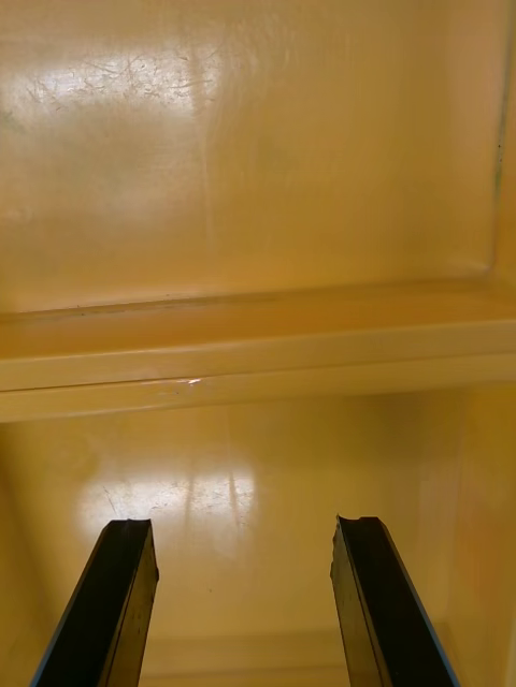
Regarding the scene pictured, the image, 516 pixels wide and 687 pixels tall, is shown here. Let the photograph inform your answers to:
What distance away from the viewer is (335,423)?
0.857ft

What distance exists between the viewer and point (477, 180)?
0.218m

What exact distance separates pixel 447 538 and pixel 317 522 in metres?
0.091

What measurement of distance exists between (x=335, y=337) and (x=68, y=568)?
0.266 meters

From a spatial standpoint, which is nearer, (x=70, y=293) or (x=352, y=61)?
(x=352, y=61)

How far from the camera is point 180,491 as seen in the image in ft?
0.913

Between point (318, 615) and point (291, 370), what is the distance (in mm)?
236

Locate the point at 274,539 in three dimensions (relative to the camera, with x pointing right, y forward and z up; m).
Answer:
(0.019, 0.290, -0.143)

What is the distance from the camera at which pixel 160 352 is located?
0.181 metres

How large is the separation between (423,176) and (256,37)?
10.7 centimetres

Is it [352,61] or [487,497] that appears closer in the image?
[352,61]

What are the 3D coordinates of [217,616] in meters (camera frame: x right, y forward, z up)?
(-0.023, 0.313, -0.213)

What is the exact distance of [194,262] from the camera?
233 millimetres

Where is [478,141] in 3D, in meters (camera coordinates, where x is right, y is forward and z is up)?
(0.117, 0.212, 0.098)

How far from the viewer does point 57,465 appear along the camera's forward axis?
0.273m

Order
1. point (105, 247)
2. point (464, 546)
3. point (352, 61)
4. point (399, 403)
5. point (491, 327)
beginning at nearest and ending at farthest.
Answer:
1. point (491, 327)
2. point (352, 61)
3. point (105, 247)
4. point (399, 403)
5. point (464, 546)

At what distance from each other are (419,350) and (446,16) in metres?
0.158

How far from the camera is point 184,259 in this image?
0.232m

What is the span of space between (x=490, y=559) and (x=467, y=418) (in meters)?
0.085

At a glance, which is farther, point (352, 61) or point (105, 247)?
point (105, 247)

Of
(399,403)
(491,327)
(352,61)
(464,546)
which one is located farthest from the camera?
(464,546)

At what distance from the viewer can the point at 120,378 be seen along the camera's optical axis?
18.5 centimetres

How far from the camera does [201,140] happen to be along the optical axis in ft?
0.700
